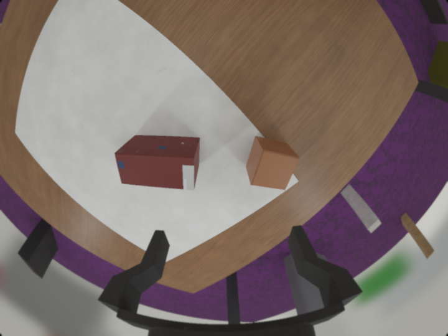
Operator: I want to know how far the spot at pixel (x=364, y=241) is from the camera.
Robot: 1.701 m
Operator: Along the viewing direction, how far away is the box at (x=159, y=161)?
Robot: 0.143 m
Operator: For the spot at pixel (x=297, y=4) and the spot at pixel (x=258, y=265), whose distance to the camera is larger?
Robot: the spot at pixel (x=258, y=265)
